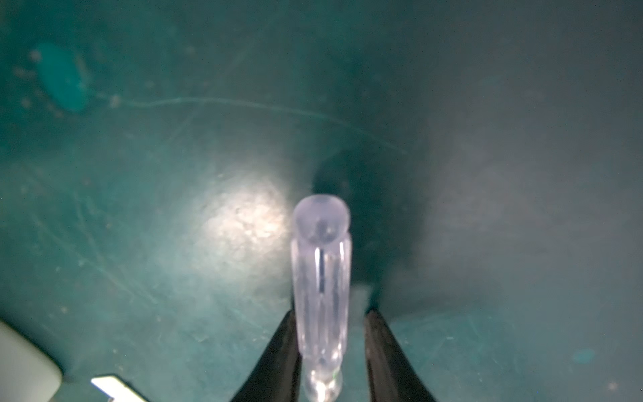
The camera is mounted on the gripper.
Question: Need depth of the screwdriver near <321, 278> from the camera.
Answer: 8.3 cm, roughly.

Question: i need the depth for the point at <544, 386>
Answer: It's roughly 11.6 cm from the lens.

Question: Tell me the distance from the viewpoint to the point at <486, 347>.
Answer: It's roughly 10.5 cm from the lens.

Question: Camera-to-point at <421, 279> range?
Answer: Somewhere near 8.8 cm.

Question: Roughly how far is the point at <380, 312> from the screwdriver near <321, 278> in the actual scene?
Answer: Best guess: 3.4 cm.

Question: Which is nearest the camera out of the point at <106, 180> and the point at <532, 326>?
Answer: That's the point at <106, 180>.

Question: Length of the straight line joining the point at <106, 180> and the point at <176, 242>?
Answer: Estimated: 2.9 cm.

Question: Need depth of the point at <380, 312> from the camera.
Answer: That's 9.6 cm.

